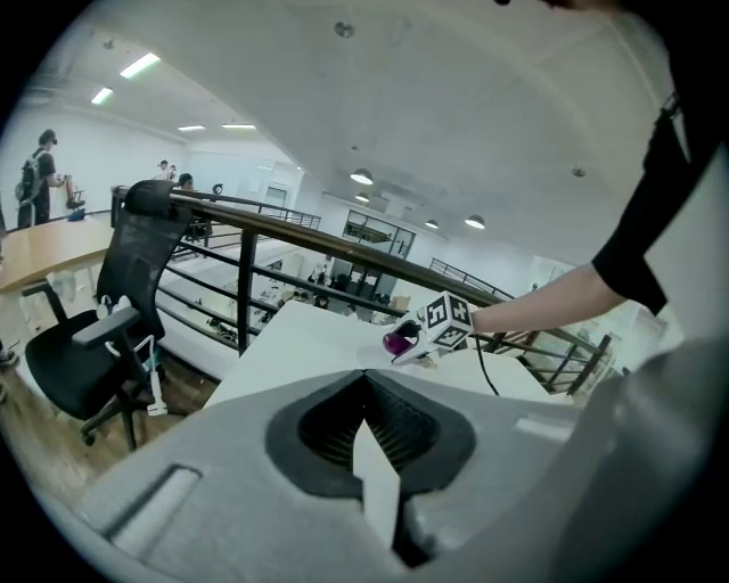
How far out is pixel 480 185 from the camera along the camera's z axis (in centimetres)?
351.4

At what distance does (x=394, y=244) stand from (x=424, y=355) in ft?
23.095

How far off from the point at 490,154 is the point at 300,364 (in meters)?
4.401

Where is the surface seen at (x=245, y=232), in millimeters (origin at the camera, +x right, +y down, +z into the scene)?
(-516, -246, 631)

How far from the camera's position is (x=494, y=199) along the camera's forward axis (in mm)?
3725

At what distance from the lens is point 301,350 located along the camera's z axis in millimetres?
404

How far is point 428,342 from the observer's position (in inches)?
12.49

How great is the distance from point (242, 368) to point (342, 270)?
8.370 metres

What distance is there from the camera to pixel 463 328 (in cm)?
29.9

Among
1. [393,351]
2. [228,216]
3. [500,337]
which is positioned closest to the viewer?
[393,351]

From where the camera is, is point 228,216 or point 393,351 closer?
point 393,351

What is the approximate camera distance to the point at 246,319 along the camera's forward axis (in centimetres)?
79.2

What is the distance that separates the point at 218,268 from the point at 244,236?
2.207m

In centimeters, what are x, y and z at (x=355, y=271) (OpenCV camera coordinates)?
(-48.7, -92.3, 858.8)

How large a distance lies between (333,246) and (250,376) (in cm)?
51.5

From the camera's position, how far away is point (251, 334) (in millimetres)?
853

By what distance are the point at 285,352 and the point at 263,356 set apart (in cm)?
5.3

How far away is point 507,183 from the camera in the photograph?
9.611 ft

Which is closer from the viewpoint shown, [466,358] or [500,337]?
[466,358]

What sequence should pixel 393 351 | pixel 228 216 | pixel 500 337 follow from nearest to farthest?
pixel 393 351 < pixel 228 216 < pixel 500 337

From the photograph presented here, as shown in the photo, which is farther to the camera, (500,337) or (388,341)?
(500,337)

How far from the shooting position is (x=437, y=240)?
693.9 cm

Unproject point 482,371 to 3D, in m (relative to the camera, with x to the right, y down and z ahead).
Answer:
(0.476, 0.335, 0.583)
